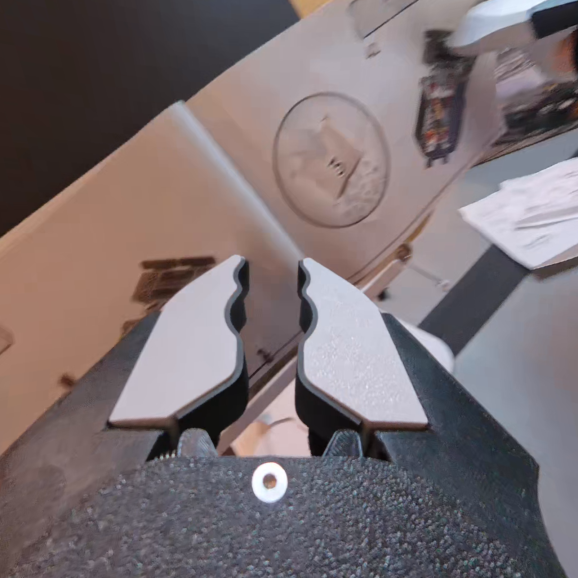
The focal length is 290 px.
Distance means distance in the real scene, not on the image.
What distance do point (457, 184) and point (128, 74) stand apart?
1.421 ft

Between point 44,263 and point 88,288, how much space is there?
1.8cm

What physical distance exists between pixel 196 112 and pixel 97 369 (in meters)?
0.115

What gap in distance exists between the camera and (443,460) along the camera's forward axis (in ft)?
0.193

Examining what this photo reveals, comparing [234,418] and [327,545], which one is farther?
[234,418]

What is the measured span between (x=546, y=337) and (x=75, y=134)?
1.176 ft

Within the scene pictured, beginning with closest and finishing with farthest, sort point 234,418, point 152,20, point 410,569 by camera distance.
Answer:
point 410,569
point 234,418
point 152,20

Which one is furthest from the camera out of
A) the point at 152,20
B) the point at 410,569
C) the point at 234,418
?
the point at 152,20

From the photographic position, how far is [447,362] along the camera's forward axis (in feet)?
0.923

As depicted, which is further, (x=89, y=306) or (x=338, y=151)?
(x=338, y=151)

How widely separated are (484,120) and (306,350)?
20.8cm

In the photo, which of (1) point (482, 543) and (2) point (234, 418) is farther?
(2) point (234, 418)

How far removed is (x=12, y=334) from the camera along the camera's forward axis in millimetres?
110

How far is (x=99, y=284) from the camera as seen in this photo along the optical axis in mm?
118

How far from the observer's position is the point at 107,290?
0.120 meters

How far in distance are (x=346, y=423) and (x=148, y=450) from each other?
41 millimetres

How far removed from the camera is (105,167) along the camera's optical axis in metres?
0.113

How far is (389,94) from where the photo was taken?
6.35 inches

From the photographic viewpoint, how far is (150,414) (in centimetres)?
6.2

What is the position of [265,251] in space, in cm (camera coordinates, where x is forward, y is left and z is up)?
(14.5, 1.2, 1.9)

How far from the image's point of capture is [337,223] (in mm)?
162

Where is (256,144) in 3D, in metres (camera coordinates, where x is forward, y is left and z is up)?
(0.139, 0.016, 0.071)

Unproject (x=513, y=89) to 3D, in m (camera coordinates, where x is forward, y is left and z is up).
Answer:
(0.340, -0.255, 0.230)
